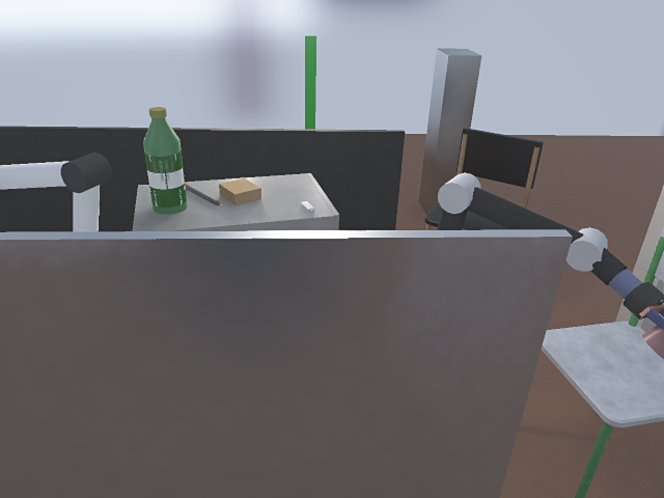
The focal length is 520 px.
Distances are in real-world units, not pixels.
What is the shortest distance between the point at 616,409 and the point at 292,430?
3.916 feet

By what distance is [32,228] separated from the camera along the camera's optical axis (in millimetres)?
1721

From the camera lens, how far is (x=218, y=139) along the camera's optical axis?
162.1cm

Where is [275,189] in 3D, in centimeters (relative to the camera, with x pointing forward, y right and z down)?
(114.3, -12.5, -13.2)

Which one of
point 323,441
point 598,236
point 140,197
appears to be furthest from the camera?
point 140,197

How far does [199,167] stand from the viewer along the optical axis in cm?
166.0

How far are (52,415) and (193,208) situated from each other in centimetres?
45.5

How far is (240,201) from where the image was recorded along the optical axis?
3.483 ft

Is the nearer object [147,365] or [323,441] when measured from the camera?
[147,365]

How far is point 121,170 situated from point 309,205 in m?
0.878

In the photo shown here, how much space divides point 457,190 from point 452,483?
51.2cm

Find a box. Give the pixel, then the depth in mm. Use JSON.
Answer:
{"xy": [240, 191], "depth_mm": 1061}

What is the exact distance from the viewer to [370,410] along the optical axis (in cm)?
78.5

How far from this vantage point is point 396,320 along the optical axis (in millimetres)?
707

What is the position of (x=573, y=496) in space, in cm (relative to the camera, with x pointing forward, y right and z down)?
(180.1, 83.8, 86.0)

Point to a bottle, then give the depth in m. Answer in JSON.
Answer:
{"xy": [164, 165], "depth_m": 0.966}

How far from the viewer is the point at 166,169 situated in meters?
0.971

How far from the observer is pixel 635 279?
2.926 feet

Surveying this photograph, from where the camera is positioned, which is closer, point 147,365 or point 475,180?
point 147,365
